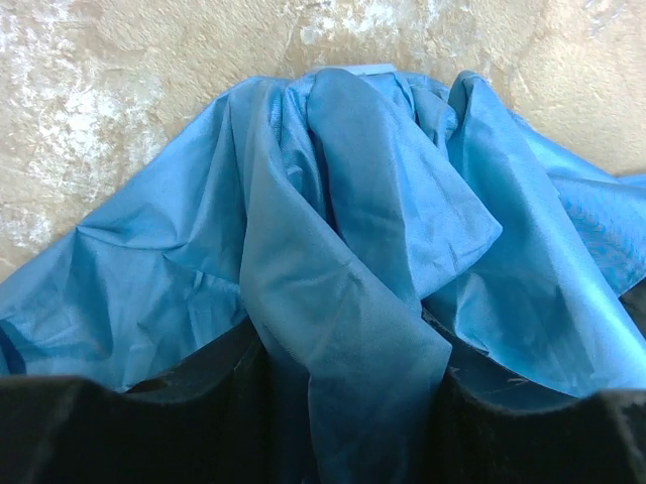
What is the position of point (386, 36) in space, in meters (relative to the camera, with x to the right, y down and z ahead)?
(0.018, -0.058, 0.124)

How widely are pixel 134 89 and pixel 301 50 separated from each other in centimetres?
4.6

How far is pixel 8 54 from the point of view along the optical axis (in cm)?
11.1

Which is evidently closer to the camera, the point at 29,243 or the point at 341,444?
the point at 341,444

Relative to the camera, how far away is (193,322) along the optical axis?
12.7 centimetres

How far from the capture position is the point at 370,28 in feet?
0.402

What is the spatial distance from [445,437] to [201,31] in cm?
11.4

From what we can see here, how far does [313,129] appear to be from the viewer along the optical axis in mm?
101

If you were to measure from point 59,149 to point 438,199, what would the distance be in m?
0.101

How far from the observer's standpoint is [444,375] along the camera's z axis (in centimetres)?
8.9

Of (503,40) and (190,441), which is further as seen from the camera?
(503,40)

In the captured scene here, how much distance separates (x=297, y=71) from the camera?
0.124 meters

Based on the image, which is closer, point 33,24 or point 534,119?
point 33,24

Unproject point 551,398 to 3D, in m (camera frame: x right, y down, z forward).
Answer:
(0.039, 0.027, 0.072)

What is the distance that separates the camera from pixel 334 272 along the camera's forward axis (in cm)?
8.1

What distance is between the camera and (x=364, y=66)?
0.122m

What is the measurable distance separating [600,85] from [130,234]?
154mm

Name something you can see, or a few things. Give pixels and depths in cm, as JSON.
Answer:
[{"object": "umbrella", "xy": [355, 232], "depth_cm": 9.6}]
